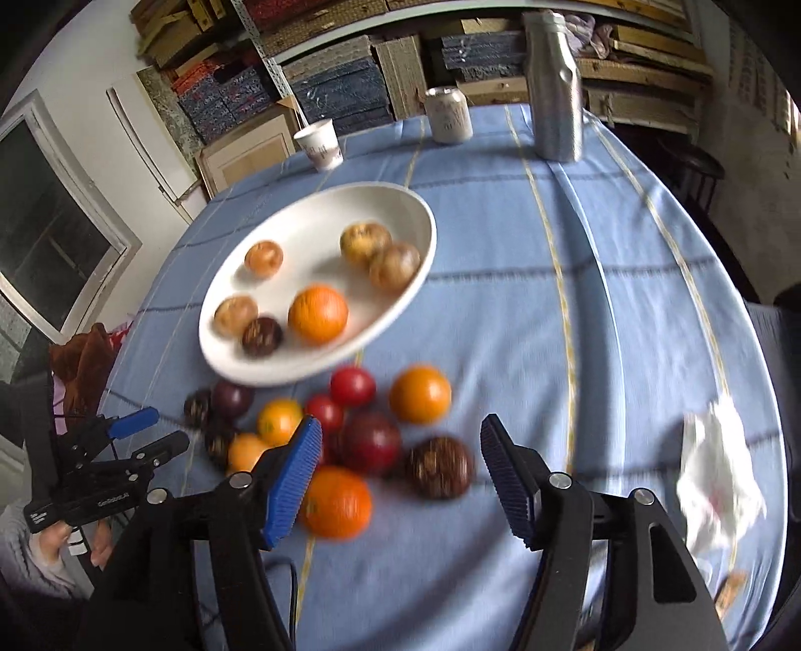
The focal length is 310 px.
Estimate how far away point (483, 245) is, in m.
0.266
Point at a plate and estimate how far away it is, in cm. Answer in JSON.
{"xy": [307, 229], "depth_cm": 34.5}
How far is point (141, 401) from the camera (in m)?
0.300
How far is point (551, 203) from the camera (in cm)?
27.5
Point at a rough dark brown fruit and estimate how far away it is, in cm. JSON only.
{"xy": [440, 466], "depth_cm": 15.8}
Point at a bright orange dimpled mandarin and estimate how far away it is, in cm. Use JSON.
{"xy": [421, 389], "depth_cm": 17.5}
